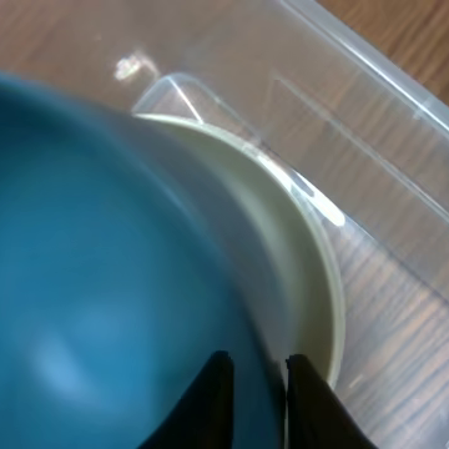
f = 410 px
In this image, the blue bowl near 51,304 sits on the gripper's left.
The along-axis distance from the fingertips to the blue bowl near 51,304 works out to 0.9in.
